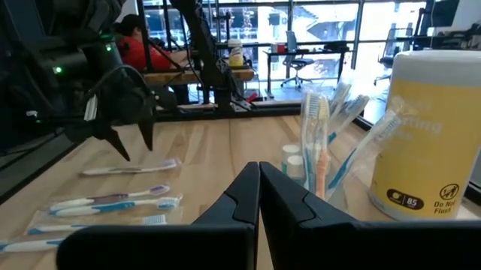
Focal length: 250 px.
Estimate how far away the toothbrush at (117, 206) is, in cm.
36.5
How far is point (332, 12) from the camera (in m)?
4.332
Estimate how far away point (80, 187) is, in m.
0.421
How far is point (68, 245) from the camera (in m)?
0.034
